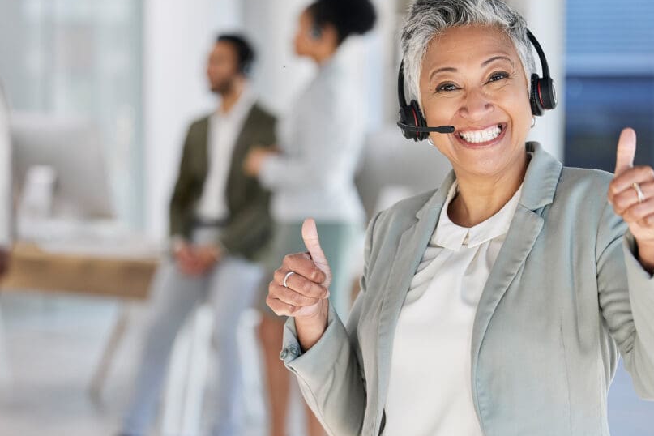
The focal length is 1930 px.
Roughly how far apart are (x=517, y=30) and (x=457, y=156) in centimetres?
18

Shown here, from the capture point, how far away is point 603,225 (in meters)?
2.30

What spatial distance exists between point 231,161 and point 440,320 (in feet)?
14.6

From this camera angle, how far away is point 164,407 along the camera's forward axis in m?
8.13

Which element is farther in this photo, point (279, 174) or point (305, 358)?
point (279, 174)

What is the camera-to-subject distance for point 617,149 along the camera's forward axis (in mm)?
2144

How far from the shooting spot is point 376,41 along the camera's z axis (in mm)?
15067

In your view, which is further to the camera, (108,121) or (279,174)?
(108,121)

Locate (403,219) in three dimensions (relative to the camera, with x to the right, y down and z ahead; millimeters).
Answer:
(109, 2, 2737)

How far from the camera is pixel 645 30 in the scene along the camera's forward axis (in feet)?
47.4

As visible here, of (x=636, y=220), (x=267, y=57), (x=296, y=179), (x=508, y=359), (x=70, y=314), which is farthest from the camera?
(x=267, y=57)

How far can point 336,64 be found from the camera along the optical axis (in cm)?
617

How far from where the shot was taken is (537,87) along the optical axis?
2.48m

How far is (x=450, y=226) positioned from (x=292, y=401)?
6182mm

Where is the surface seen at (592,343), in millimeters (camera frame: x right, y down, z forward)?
(313, 148, 2287)

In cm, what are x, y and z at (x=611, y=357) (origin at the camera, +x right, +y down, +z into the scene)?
(35, 17, 238)

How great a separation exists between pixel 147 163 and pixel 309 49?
8.17m

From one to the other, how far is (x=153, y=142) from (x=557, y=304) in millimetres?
12120

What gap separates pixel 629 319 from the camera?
2.23 metres

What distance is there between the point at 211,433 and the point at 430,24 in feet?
15.5

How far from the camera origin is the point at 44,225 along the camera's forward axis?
7.86 meters

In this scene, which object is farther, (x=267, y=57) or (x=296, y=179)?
(x=267, y=57)

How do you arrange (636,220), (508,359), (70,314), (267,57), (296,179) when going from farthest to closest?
(267,57), (70,314), (296,179), (508,359), (636,220)
